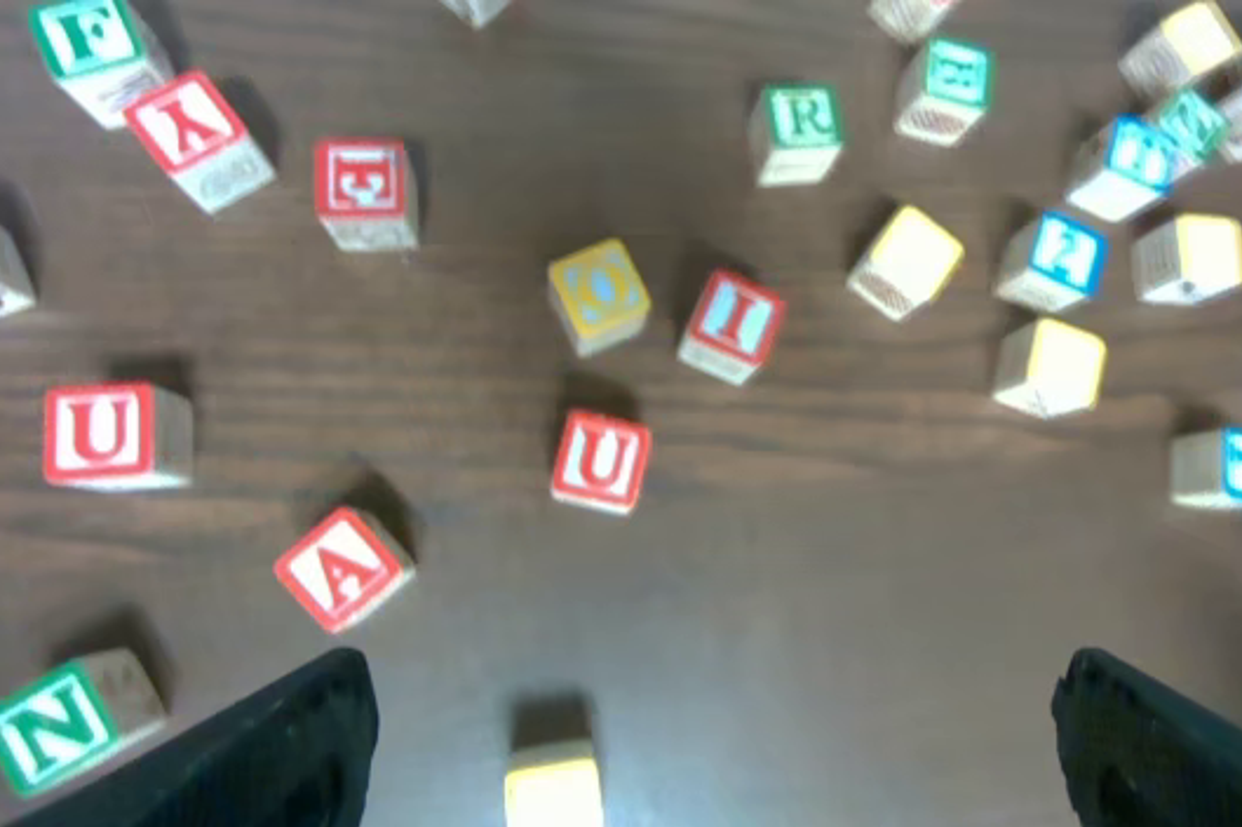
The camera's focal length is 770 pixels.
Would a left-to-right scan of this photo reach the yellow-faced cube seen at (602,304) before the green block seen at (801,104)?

Yes

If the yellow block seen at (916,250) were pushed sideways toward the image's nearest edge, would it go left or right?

Right

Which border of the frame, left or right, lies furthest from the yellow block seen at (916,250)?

Left

